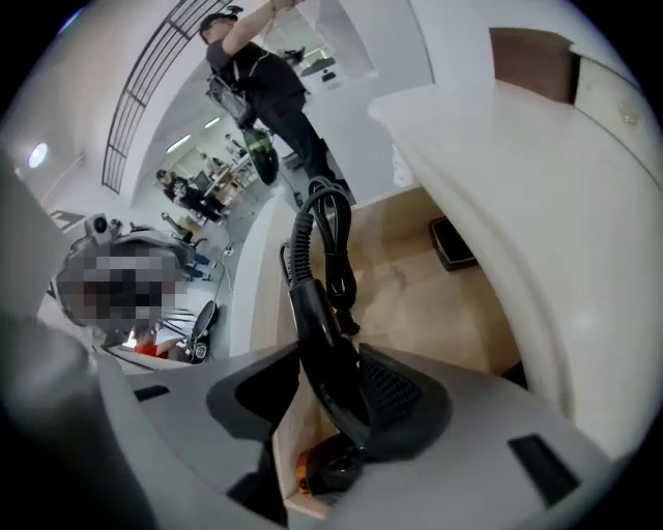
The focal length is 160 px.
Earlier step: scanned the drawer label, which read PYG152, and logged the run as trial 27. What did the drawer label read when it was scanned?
The drawer label read PYG152.

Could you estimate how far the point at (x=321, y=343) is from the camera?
about 3.7 inches

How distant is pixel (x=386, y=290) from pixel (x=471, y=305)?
about 4.0 inches

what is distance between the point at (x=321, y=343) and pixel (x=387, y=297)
about 4.8 inches

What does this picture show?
A gripper reaches over an open drawer, with a black object and its bundled cord between its jaws, while people stand in the room behind.

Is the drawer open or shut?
Open

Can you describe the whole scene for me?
A fisheye view shows a grey gripper with black fingers around a black corded object, above an open wooden drawer in a white piece of furniture. Behind it is a bright white room where a person in dark clothes and a cap stands nearby and others are further back. Part of the left side is blurred out with a pixelated patch.

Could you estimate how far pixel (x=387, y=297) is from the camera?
about 7.4 inches

